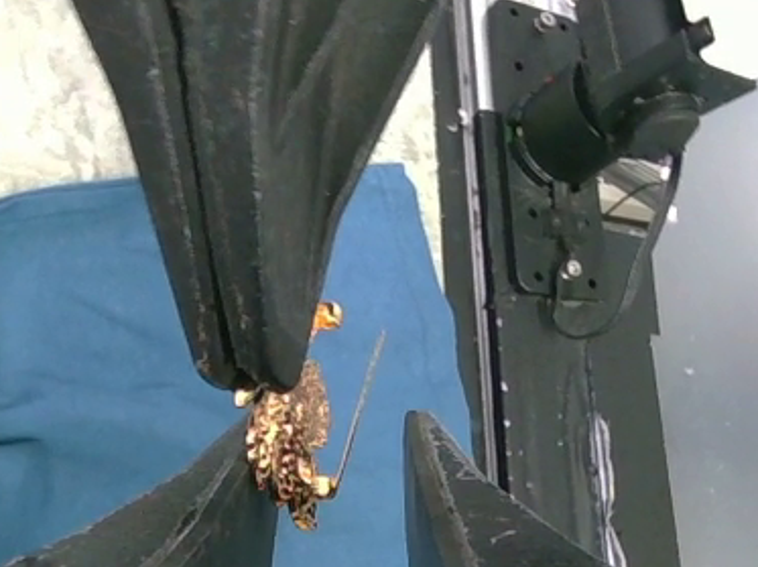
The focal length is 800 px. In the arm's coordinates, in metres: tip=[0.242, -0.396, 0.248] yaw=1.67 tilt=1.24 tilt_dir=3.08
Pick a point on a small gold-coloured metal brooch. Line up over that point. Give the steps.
Small gold-coloured metal brooch: pixel (287, 429)
Spot straight below the gripper: (151, 522)
Error right in the image ≈ -0.017 m, after correcting for the viewing angle (in raw pixels, the point is right of the landing spot)
Error up in the image ≈ -0.006 m, after correcting for the viewing angle (in raw pixels, the point is above the landing spot)
Image right, in the arm's axes = (cos(yaw), sin(yaw)) = (cos(1.67), sin(1.67)) = (-0.099, 0.995)
Image up, in the arm's axes = (-sin(yaw), cos(yaw)) = (-0.995, -0.099)
Move = error right × image right + error up × image up = -0.017 × (-0.099, 0.995) + (-0.006) × (-0.995, -0.099) = (0.008, -0.016) m
Goal = tip + move = (0.242, -0.396) + (0.008, -0.016) = (0.250, -0.412) m
Length of the move = √(0.008² + (-0.016)²) = 0.018 m
Lined up already (within 0.02 m)? 0.018 < 0.02, so yes
